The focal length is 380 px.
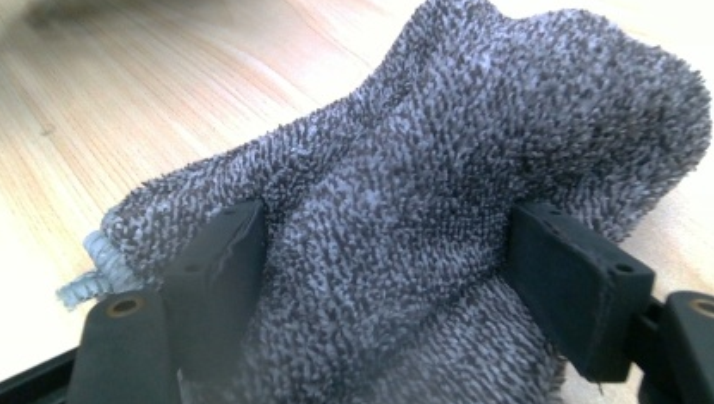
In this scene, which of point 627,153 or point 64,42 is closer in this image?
point 627,153

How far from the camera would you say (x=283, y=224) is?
0.09 meters

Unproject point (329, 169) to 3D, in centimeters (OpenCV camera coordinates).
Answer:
(-0.7, -0.8, 9.5)

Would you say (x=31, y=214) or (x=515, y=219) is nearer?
(x=515, y=219)

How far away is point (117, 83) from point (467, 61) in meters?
0.15

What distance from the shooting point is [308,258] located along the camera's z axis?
8.3cm

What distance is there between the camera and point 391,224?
0.275ft

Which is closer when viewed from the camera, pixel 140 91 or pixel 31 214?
pixel 31 214

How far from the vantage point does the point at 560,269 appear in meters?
0.07

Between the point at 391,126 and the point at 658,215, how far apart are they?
92 mm

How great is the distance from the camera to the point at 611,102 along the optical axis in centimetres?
8.1

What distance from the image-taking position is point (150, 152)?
0.454 feet

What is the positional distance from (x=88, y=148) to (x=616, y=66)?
17.0 cm

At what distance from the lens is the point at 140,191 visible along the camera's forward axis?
3.77 inches

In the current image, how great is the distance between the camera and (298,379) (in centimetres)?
7.3

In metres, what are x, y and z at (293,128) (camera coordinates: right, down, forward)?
(-0.017, -0.019, 0.097)

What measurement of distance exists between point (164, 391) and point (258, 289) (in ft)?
0.12

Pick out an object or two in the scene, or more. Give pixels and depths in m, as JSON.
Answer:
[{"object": "grey terry cloth", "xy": [437, 203], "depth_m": 0.085}]
